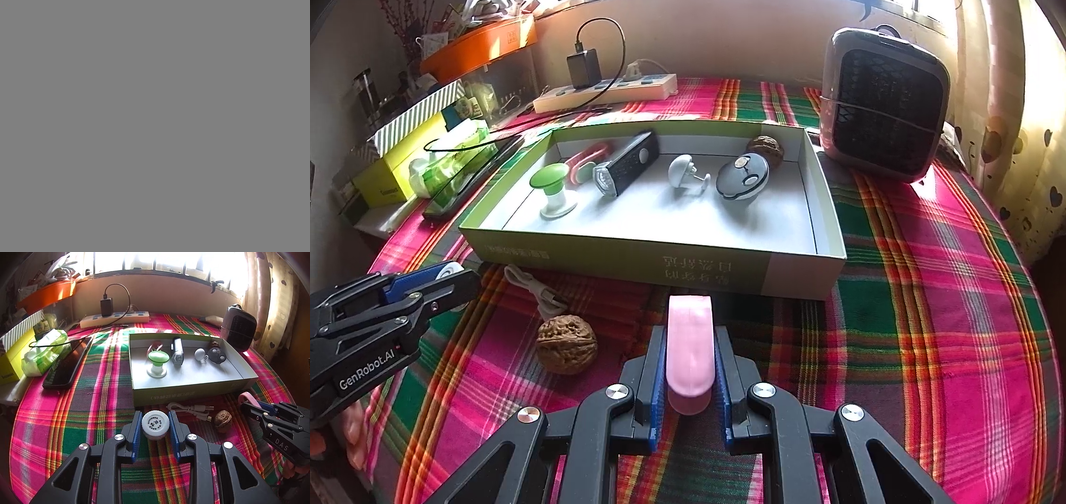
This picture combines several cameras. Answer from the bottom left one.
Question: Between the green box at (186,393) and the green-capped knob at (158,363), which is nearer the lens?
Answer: The green box

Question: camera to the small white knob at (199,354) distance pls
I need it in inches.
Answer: 8.9in

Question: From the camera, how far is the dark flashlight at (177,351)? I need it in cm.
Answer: 20.7cm

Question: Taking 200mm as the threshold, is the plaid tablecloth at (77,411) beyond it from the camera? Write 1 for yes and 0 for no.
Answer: 0

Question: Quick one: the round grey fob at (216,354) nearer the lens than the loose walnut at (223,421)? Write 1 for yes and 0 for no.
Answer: 0

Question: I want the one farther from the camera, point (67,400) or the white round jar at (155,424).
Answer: Point (67,400)

